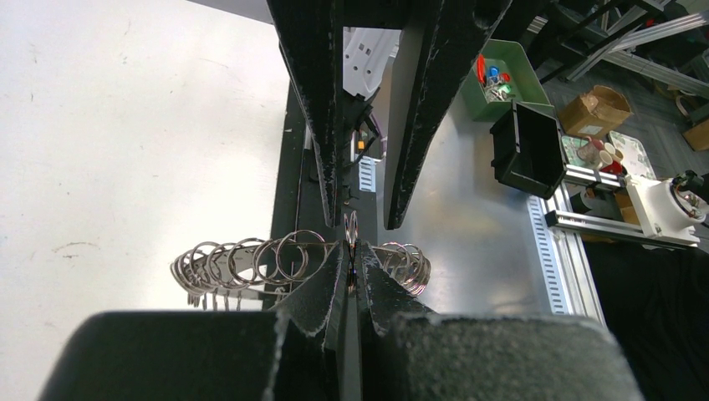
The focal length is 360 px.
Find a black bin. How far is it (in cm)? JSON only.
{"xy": [530, 160], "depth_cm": 78.5}
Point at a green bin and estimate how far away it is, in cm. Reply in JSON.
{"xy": [506, 56], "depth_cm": 90.5}
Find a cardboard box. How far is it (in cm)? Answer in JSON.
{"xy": [597, 112], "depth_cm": 221.4}
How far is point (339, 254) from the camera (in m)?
0.124
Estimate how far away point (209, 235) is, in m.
0.491
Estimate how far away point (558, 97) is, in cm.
246.7
